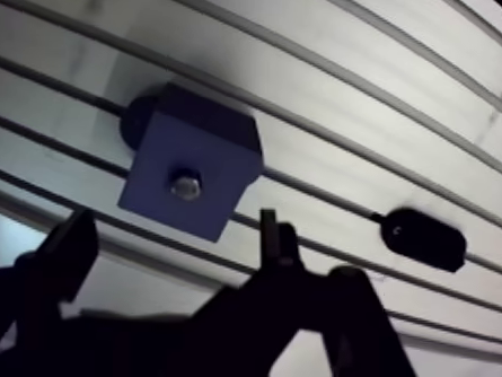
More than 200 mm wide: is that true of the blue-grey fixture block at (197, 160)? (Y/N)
N.
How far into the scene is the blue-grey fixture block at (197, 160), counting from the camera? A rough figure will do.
27 cm.
